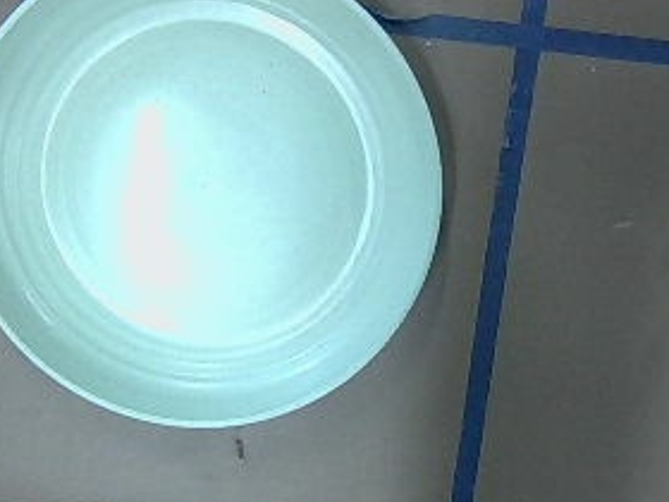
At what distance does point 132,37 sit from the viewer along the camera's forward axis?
45.1 centimetres

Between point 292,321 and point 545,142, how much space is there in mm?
130

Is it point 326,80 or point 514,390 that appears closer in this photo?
point 326,80

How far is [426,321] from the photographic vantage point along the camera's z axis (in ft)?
1.58

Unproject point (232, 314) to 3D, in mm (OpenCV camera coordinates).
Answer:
(-43, 27, 475)

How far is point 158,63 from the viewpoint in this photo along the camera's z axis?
0.46 m

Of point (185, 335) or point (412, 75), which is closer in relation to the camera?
point (412, 75)

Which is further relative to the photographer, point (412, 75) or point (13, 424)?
point (13, 424)

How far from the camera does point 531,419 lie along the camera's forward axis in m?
0.49

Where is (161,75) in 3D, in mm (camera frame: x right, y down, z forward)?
(-70, -71, 456)

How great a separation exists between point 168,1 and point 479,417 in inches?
8.66

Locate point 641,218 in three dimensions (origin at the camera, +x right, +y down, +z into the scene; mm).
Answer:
(130, -14, 470)

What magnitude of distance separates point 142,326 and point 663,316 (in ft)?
0.73

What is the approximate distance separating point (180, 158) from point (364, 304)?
9.7 centimetres

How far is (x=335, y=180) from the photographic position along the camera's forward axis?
1.516ft

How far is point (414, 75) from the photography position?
46.1 centimetres

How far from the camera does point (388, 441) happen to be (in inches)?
19.45

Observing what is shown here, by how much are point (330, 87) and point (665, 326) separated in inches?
6.96

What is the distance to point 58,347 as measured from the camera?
468 mm

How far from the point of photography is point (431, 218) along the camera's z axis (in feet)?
1.48

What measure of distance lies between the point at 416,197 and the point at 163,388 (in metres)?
0.13
